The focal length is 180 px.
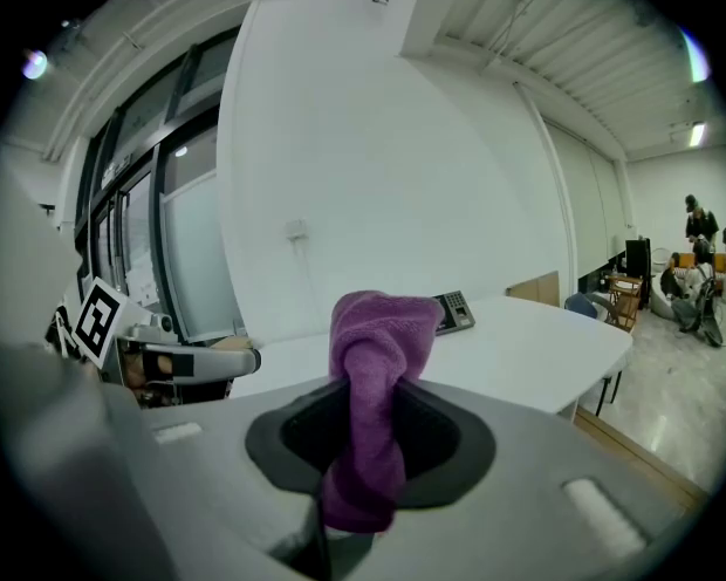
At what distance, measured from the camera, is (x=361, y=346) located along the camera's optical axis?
0.102 meters

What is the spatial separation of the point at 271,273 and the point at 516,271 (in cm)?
141.1

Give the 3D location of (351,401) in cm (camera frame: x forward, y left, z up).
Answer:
(9.1, 0.7, -6.3)

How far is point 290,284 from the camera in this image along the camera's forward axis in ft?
2.673

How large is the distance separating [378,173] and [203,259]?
1.388 m

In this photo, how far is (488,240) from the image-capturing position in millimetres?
856

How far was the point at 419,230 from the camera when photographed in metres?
0.823

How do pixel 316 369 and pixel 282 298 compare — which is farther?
pixel 282 298

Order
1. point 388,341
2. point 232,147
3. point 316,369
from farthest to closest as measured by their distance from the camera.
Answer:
point 232,147, point 316,369, point 388,341

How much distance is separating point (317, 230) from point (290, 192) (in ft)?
0.771

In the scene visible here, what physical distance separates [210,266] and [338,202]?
111.7 cm

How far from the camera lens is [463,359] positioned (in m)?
0.375

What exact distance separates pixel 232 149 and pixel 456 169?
1.236m

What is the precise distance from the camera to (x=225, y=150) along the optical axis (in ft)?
2.235

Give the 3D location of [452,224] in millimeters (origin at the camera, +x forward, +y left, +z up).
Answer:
(830, -465, 346)

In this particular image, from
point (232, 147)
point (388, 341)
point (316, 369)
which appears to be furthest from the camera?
point (232, 147)

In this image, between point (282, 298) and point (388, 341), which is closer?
point (388, 341)

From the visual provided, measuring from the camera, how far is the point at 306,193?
0.766m

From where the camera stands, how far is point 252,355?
153mm

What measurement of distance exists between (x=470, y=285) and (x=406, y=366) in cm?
95.8

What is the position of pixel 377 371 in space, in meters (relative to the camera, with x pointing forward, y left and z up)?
(0.095, -0.008, -0.046)

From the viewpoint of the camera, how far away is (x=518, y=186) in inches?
32.53
